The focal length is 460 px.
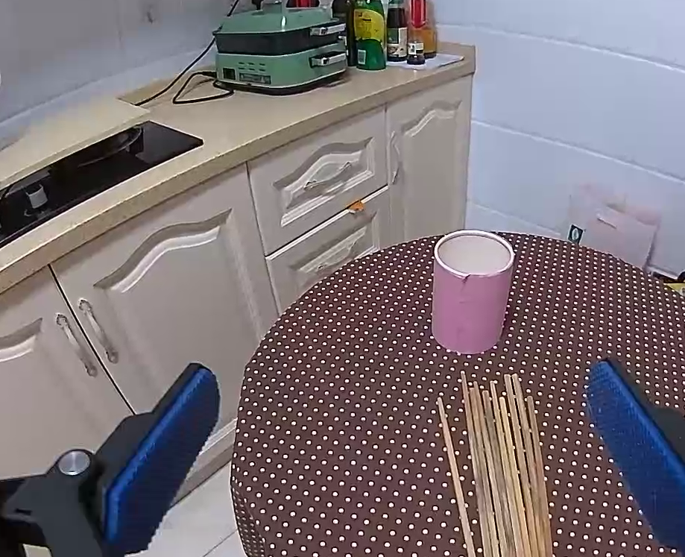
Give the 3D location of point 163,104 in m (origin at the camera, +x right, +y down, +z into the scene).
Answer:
(-0.469, -0.428, 1.055)

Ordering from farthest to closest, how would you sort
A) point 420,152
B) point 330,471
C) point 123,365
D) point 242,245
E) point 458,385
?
point 420,152 > point 242,245 > point 123,365 > point 458,385 > point 330,471

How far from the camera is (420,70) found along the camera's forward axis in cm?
111.3

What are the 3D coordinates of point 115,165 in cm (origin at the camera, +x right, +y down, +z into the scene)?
(-42.6, -19.5, 75.9)

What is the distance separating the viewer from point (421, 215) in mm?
1316

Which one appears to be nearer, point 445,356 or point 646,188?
point 445,356

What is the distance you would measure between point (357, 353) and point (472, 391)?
131mm

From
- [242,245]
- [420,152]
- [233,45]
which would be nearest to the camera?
[242,245]

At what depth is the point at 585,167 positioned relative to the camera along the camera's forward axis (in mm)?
1112

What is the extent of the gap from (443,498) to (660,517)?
30.4 centimetres

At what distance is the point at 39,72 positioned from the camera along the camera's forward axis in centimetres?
87.9

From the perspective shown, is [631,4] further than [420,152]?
No

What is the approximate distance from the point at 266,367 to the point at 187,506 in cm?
83.0

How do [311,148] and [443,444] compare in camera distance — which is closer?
[443,444]

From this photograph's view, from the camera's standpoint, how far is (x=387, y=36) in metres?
1.169

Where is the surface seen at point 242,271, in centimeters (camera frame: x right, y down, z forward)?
(-20.1, -1.2, 91.1)

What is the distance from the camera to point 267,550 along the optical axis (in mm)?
324

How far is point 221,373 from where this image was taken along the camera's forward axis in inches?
38.32

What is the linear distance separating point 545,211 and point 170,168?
105.6cm

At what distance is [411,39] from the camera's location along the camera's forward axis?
1.159m

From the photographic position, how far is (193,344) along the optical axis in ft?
2.903

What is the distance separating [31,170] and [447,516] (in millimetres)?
767

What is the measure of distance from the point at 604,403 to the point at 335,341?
427 mm
